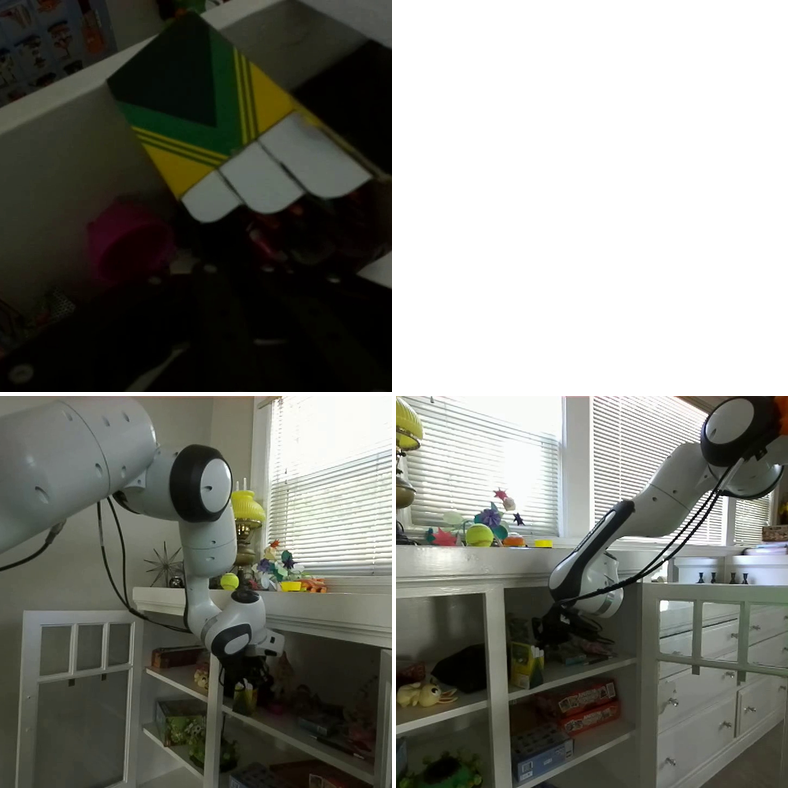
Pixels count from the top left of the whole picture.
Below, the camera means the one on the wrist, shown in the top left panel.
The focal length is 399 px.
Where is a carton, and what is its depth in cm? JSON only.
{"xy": [208, 103], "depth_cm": 17.4}
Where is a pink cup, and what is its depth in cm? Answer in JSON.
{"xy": [120, 240], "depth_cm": 25.9}
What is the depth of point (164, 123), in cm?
18.1
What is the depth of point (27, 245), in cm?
24.9
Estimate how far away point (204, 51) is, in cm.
18.1
